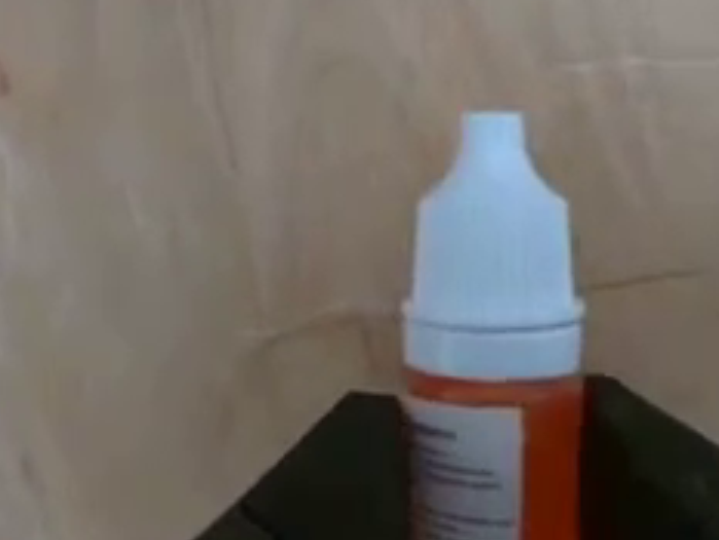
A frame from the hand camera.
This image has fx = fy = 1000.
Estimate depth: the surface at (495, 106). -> 93 mm
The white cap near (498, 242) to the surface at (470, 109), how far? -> 13 mm
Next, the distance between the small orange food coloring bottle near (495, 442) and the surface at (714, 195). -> 30 mm
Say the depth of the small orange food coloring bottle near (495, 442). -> 91 mm
